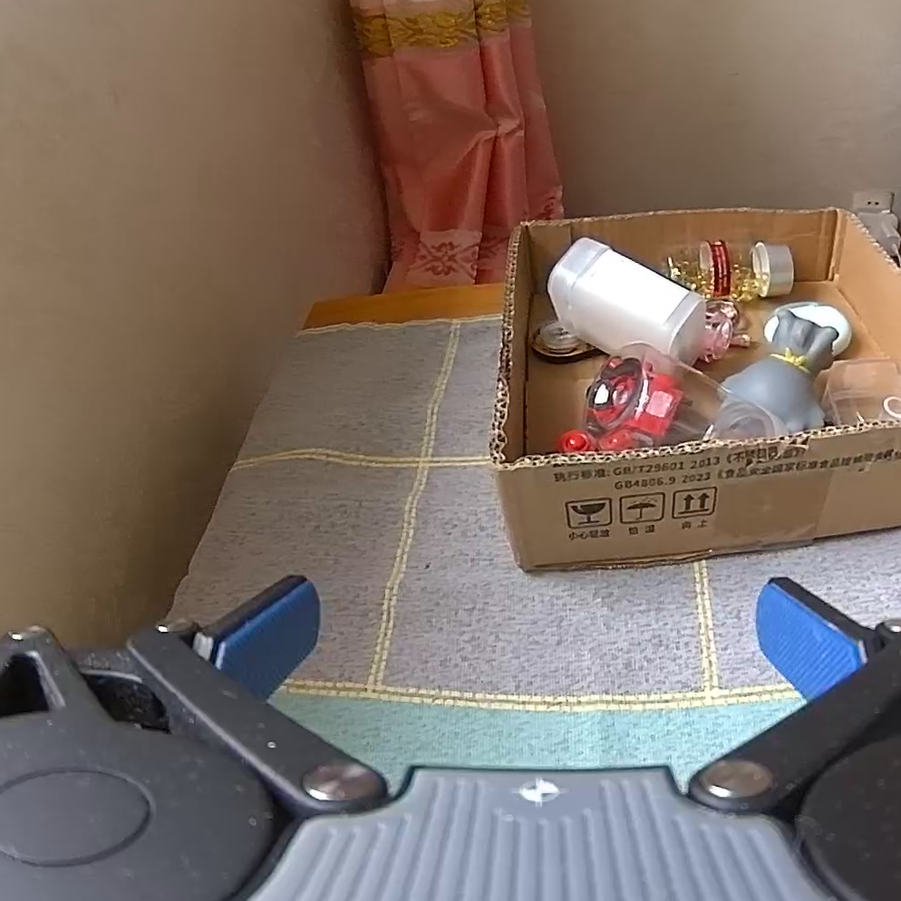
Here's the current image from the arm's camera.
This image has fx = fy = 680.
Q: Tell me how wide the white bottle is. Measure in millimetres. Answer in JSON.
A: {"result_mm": 55}
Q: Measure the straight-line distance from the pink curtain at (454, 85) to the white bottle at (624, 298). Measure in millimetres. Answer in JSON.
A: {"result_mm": 556}
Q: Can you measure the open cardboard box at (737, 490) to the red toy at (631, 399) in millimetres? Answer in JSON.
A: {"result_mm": 77}
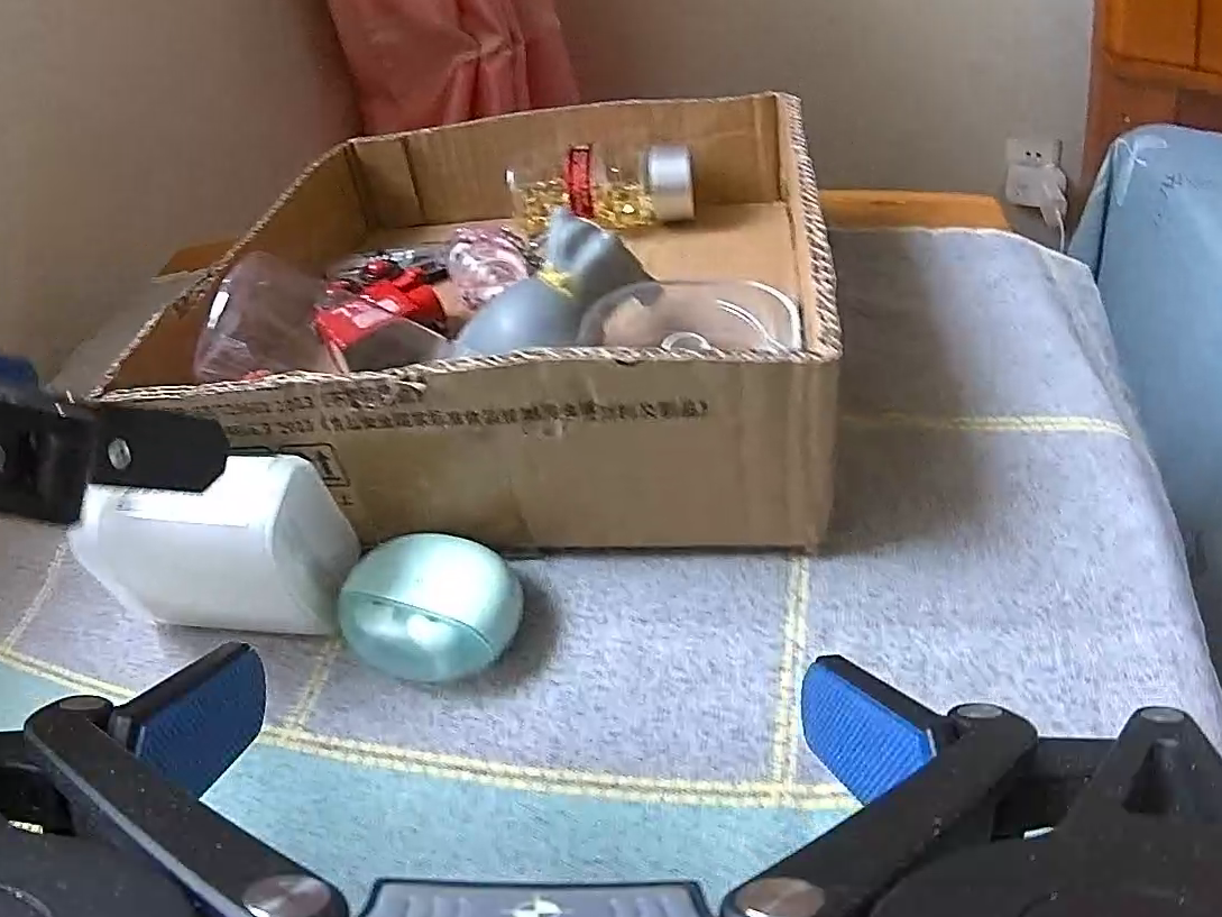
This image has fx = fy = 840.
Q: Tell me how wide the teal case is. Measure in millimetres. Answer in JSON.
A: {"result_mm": 59}
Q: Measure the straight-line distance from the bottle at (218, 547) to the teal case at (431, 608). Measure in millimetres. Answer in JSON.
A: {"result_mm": 67}
